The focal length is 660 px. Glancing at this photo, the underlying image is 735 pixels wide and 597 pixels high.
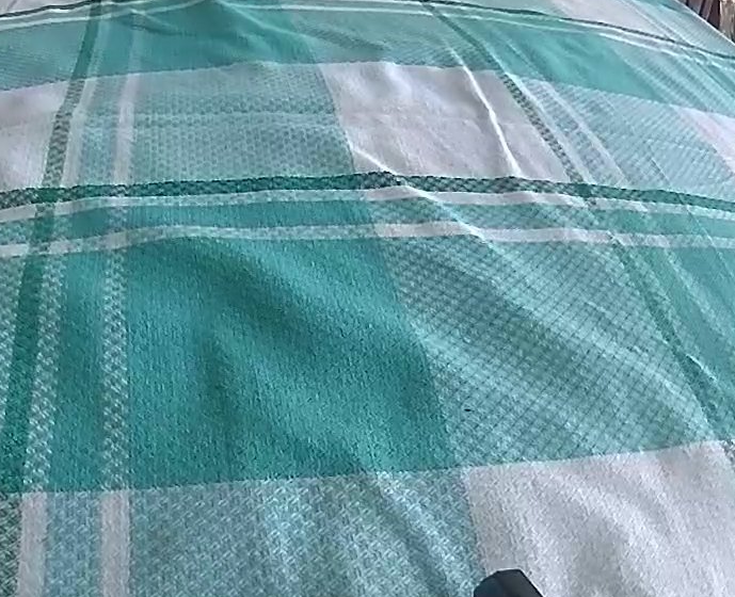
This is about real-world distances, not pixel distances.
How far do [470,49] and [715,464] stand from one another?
204 mm

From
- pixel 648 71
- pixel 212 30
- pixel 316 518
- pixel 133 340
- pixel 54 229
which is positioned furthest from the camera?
pixel 648 71

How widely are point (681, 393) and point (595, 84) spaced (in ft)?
0.574

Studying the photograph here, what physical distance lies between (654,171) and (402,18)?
137 millimetres

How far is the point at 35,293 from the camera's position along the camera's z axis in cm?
14.5

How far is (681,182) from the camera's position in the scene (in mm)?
235

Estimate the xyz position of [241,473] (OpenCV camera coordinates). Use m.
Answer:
(-0.024, 0.034, 0.122)

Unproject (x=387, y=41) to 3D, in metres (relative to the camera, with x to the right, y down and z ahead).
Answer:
(0.014, -0.112, 0.274)

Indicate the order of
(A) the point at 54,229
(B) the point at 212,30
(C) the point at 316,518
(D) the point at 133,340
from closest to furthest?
1. (C) the point at 316,518
2. (D) the point at 133,340
3. (A) the point at 54,229
4. (B) the point at 212,30

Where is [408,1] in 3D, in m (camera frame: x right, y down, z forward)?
(0.029, -0.153, 0.318)

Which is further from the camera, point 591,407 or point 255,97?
point 255,97

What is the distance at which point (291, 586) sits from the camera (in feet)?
0.353

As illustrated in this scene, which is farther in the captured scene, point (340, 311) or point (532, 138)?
point (532, 138)

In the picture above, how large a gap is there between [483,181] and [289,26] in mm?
127

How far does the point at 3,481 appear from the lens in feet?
0.361

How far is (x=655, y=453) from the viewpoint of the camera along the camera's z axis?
0.144 meters

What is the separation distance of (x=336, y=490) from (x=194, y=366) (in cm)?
4.2

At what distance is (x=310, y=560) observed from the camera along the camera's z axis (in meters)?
0.112

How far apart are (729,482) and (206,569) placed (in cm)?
12.5

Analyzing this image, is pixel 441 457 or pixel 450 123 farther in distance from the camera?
pixel 450 123

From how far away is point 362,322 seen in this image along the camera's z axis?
0.505ft

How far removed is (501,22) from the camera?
1.041ft

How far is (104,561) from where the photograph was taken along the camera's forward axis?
0.104 m
